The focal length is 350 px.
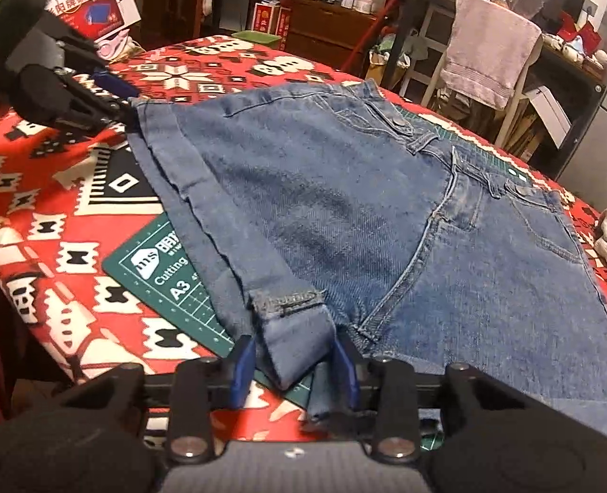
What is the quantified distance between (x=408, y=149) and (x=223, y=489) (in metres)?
0.379

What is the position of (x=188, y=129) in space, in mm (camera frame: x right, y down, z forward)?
(-107, -111, 310)

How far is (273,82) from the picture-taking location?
471 millimetres

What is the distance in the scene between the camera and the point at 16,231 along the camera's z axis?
0.196 meters

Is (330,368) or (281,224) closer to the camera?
(330,368)

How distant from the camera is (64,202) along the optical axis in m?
0.227

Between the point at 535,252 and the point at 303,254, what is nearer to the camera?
the point at 303,254

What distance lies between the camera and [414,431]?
0.060 metres

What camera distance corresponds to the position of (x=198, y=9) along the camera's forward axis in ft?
5.657

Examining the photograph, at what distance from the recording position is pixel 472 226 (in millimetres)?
295

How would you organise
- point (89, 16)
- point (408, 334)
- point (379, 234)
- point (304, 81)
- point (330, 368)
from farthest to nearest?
point (89, 16)
point (304, 81)
point (379, 234)
point (408, 334)
point (330, 368)

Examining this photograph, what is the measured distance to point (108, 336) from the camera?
0.556 ft

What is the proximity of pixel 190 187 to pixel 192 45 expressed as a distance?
449mm

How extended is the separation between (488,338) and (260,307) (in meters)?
0.158

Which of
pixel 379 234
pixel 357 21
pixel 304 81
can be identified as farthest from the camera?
pixel 357 21

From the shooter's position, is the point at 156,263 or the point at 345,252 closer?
the point at 156,263

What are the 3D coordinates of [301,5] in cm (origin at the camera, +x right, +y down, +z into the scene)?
(-0.4, -132.7, 162.7)

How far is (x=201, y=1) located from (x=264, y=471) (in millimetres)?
2301

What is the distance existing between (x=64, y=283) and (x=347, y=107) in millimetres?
362

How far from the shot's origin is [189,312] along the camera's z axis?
0.193 m

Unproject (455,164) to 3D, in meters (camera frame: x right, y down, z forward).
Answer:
(0.170, -0.092, 0.364)

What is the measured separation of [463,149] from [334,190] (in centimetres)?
24.9

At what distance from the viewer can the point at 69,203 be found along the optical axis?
228mm
